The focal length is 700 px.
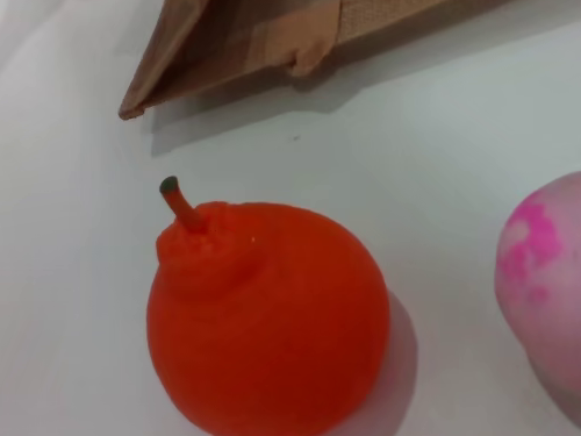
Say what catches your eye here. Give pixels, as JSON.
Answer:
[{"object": "stem", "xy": [186, 209]}]

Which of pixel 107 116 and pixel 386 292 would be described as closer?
pixel 386 292

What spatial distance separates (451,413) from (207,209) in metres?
0.103

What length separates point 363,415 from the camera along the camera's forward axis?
0.241 meters

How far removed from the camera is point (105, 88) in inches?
15.41

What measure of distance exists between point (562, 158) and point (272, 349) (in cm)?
12.8

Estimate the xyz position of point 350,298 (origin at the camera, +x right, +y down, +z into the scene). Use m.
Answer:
(0.018, 0.025, 0.215)

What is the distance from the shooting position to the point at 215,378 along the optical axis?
0.681 ft

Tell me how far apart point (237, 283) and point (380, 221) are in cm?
8.9

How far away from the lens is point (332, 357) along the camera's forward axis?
8.27 inches

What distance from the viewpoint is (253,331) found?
0.203m

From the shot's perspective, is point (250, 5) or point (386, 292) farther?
point (250, 5)

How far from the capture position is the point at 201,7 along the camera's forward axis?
0.306 metres

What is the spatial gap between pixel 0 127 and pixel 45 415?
190 mm

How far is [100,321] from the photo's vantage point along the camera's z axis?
314 millimetres

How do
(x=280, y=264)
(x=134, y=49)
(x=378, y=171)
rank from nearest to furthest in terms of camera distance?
(x=280, y=264) → (x=378, y=171) → (x=134, y=49)

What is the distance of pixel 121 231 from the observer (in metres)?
0.334

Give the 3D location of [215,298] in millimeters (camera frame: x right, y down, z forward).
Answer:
(-22, 23, 203)
